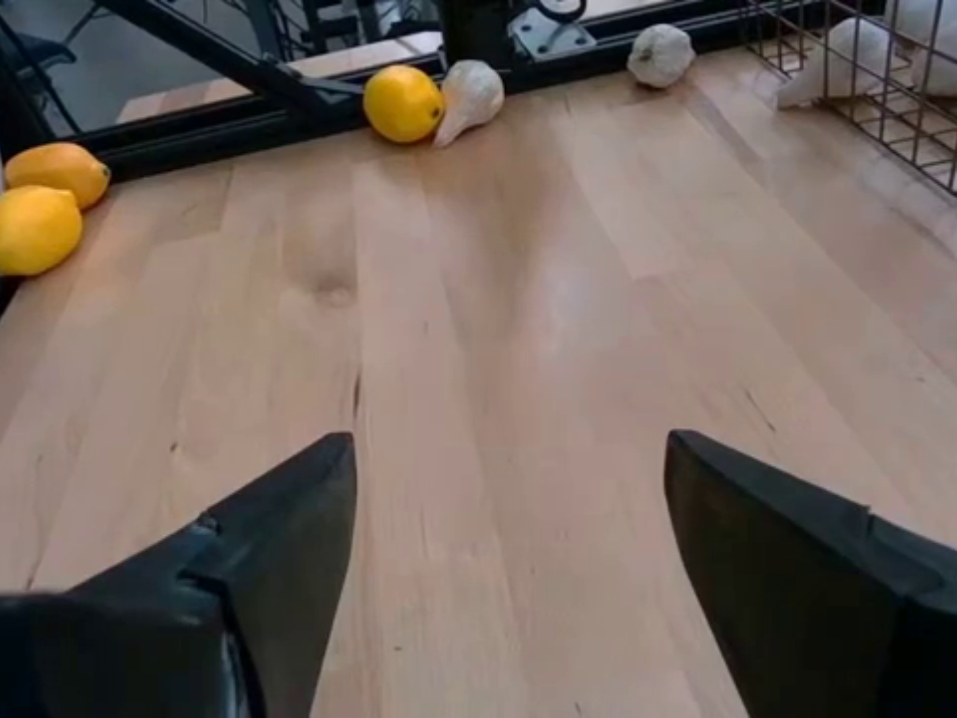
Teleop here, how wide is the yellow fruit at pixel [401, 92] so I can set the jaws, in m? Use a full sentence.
The real width of the yellow fruit at pixel [401, 92] is roughly 0.054 m.
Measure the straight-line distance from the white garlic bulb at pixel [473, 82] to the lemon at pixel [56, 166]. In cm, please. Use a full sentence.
The distance from the white garlic bulb at pixel [473, 82] to the lemon at pixel [56, 166] is 29.9 cm.
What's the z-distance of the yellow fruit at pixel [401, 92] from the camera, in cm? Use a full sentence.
In this image, the depth of the yellow fruit at pixel [401, 92] is roughly 45.2 cm.
